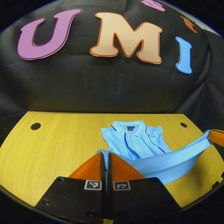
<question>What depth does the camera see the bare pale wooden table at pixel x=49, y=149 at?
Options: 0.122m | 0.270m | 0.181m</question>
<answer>0.270m</answer>
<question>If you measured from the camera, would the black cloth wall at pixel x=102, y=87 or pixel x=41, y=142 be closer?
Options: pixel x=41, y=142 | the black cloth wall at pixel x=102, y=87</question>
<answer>pixel x=41, y=142</answer>
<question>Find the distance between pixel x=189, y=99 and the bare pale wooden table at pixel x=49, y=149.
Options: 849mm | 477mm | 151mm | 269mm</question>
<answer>849mm</answer>
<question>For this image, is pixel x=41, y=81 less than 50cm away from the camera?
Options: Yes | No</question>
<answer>Yes</answer>
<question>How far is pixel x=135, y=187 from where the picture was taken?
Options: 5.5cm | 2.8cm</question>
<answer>5.5cm</answer>
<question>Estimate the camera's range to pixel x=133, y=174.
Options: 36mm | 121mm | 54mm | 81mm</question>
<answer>81mm</answer>
